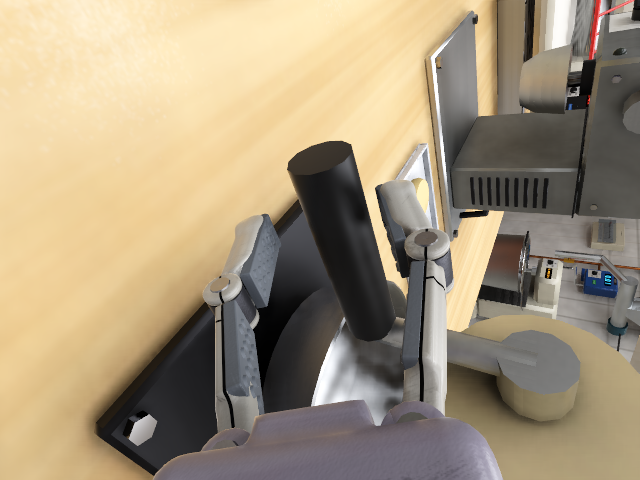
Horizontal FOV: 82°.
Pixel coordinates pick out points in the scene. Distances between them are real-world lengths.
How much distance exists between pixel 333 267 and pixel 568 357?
94 mm

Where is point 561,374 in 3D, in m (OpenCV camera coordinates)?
(0.088, 0.049, 0.135)

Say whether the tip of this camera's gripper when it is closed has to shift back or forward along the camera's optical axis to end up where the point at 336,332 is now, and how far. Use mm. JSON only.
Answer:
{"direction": "forward", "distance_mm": 60}

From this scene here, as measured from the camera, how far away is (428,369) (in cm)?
7.3

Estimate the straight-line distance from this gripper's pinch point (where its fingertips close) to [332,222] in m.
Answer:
0.006

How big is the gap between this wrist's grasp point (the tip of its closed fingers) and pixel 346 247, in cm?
1.2

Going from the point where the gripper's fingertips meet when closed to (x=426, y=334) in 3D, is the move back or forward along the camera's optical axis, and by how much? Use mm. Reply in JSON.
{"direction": "back", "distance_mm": 53}

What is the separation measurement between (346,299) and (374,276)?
1.7 centimetres

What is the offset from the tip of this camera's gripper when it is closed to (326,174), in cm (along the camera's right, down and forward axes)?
(0.0, -2.0, -1.0)

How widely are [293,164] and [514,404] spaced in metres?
0.126

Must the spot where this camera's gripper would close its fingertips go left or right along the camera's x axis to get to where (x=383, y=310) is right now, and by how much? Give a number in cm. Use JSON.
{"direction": "right", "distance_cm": 2.6}

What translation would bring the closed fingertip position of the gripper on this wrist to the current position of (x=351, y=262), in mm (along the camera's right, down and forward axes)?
(10, 9, 13)

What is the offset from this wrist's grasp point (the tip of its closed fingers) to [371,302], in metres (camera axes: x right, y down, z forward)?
(0.020, 0.027, 0.027)

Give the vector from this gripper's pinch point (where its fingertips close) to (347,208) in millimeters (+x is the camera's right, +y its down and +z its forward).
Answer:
(8, -10, 0)

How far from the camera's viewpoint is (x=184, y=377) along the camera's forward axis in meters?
0.181

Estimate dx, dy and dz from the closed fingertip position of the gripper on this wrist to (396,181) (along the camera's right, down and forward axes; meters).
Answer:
(0.025, -0.020, 0.001)

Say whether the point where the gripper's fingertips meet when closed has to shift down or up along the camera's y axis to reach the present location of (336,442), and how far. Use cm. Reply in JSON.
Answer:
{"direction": "down", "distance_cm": 3.1}

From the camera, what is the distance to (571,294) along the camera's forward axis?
312.0cm

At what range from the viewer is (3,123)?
0.123 m

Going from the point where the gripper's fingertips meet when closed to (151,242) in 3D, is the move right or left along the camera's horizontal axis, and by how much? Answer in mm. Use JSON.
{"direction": "left", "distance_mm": 80}
